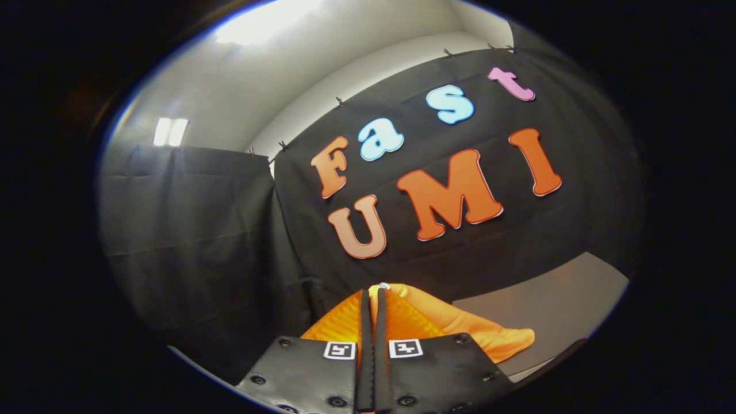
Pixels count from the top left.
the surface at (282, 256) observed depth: 93 cm
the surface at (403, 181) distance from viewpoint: 81 cm
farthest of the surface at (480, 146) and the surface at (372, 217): the surface at (372, 217)
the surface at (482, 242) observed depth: 66 cm
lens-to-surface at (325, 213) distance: 102 cm
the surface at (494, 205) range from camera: 63 cm
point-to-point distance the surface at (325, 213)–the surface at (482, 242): 82 cm
